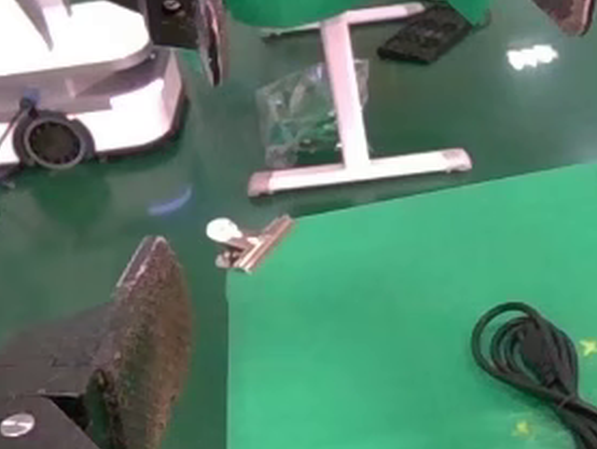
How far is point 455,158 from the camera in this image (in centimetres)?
211.5

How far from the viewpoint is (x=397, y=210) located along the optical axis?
0.811m

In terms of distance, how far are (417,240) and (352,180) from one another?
4.609 ft

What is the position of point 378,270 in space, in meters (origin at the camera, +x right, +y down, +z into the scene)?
(0.065, 0.037, 0.746)

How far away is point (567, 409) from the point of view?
1.885 ft

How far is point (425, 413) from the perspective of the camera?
61.3 centimetres

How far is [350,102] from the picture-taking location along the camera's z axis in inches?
84.98

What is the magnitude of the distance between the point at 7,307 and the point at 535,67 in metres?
1.345

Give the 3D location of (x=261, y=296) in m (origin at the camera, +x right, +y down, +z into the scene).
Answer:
(-0.026, 0.056, 0.747)

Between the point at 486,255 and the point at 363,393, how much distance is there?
17.1cm

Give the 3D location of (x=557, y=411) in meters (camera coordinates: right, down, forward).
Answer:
(0.164, 0.118, 0.581)

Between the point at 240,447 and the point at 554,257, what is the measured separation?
0.283m

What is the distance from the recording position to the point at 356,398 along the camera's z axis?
637 mm

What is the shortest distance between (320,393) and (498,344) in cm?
12.8

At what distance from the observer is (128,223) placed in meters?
2.298

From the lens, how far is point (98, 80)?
2441 mm

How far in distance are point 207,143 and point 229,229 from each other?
1.747m

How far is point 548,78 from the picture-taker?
7.325 ft
